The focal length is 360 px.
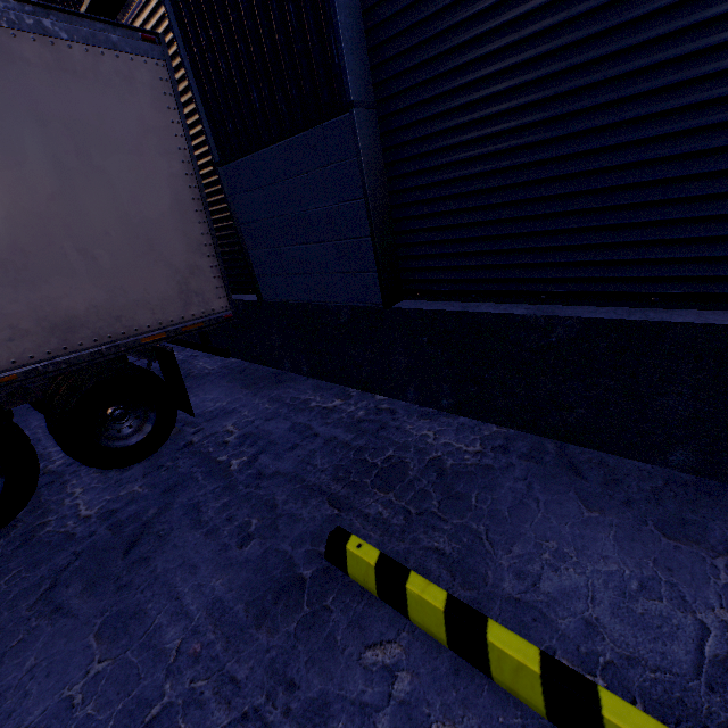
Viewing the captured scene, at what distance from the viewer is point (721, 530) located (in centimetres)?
223

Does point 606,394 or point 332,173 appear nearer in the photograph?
point 606,394

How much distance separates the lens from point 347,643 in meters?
1.95

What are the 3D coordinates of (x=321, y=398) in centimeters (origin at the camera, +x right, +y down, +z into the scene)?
(-56, 45, 475)

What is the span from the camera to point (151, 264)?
3.74 metres

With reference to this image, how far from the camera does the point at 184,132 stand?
3.79 m

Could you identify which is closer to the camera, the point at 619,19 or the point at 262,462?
the point at 619,19

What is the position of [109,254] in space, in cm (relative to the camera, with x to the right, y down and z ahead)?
(-242, -104, 346)

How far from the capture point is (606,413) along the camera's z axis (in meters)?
2.43

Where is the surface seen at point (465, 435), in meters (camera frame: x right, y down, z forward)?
(0.99, 0.69, 3.54)

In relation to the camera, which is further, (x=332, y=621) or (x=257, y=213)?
(x=257, y=213)

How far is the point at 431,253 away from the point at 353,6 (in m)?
1.72

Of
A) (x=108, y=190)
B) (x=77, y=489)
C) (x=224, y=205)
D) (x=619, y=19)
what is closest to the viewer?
(x=619, y=19)

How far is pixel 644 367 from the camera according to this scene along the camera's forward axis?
85.6 inches

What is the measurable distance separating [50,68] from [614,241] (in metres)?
4.49

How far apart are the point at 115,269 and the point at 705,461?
4879mm

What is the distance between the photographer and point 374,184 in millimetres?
2869

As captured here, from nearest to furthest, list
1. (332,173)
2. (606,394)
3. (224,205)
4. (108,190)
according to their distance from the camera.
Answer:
(606,394) → (332,173) → (108,190) → (224,205)

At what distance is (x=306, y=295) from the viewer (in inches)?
155

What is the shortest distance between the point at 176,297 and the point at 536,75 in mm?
3685

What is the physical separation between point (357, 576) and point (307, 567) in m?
0.38

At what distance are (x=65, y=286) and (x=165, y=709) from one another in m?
3.28

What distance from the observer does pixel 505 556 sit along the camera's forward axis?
2.28 metres
